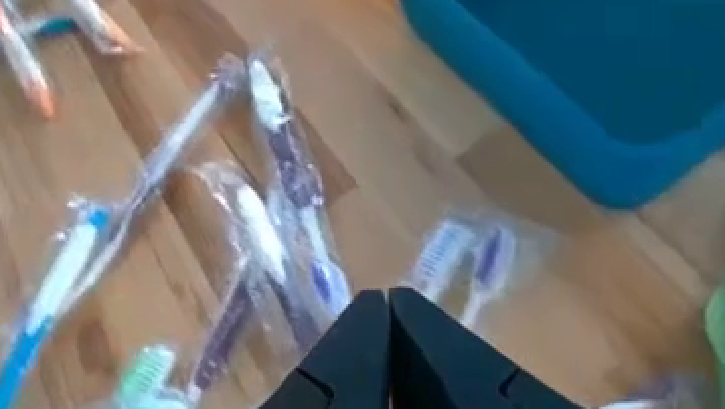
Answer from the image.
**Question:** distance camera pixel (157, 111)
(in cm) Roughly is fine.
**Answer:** Approximately 37 cm.

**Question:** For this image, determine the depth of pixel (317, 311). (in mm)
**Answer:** About 281 mm from the camera.

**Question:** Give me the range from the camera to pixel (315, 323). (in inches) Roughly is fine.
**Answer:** 11 in, roughly.

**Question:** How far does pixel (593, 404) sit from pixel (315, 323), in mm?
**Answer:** Somewhere around 116 mm.

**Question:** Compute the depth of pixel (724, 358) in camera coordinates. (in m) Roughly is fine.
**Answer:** Looks like 0.24 m.

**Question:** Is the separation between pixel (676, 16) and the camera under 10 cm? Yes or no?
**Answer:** No

